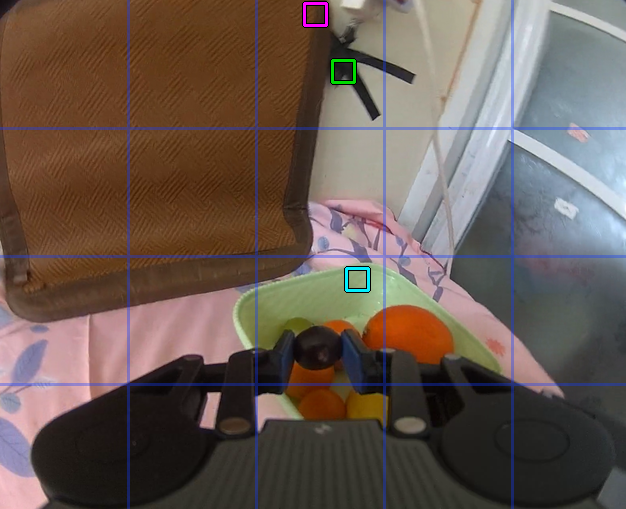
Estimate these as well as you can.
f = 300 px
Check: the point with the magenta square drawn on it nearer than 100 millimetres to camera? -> No
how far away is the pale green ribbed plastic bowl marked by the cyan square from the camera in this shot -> Roughly 274 millimetres.
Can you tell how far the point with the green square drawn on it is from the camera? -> It's roughly 315 millimetres from the lens.
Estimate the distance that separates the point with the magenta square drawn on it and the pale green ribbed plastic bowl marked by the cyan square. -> Somewhere around 285 millimetres.
